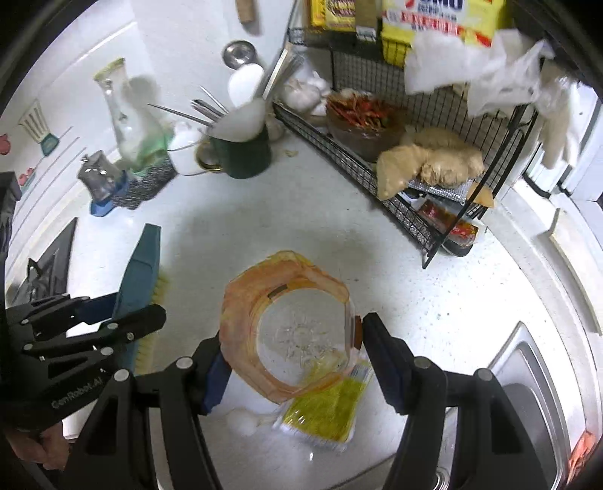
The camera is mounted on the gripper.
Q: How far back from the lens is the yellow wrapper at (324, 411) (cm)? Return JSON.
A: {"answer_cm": 17.0}
